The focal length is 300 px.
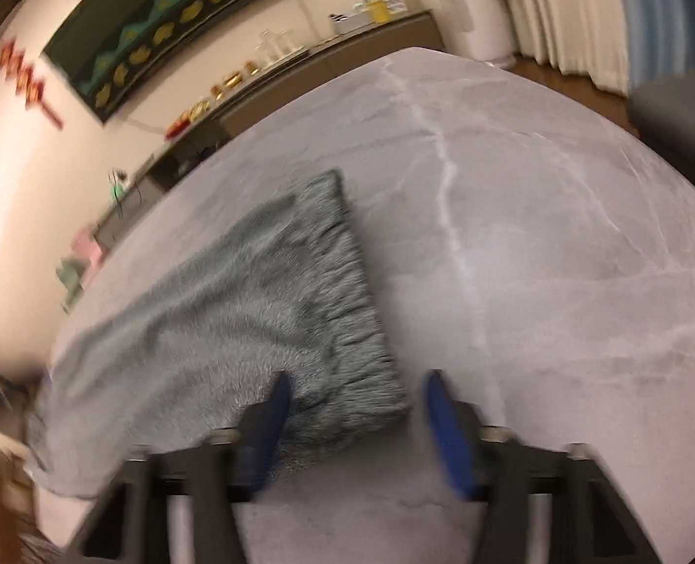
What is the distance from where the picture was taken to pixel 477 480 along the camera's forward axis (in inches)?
2.26

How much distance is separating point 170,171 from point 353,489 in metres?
2.02

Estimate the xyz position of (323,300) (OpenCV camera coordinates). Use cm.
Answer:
(-1.1, 0.9, 14.3)

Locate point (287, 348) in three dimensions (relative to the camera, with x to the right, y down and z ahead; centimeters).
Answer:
(-2.9, 3.1, 13.9)

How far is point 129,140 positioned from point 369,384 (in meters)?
2.27

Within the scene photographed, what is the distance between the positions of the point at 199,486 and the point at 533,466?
86 millimetres

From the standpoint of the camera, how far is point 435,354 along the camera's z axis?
12.0cm

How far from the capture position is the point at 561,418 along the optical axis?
0.08m

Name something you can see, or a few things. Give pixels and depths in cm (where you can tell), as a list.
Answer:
- long low cabinet [280, 85]: 128.7 cm
- fuzzy grey-green garment [241, 330]
- light grey bed [555, 242]

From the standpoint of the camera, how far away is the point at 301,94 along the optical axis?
1.34 metres

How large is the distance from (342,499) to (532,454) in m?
0.08

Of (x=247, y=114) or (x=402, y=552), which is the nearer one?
(x=402, y=552)

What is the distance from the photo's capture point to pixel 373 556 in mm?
78

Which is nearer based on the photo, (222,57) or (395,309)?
(395,309)

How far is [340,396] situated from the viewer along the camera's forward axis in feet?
0.36

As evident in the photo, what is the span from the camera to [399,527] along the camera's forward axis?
0.272ft

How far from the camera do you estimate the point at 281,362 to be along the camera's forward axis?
0.14m

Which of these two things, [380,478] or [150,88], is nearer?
[380,478]
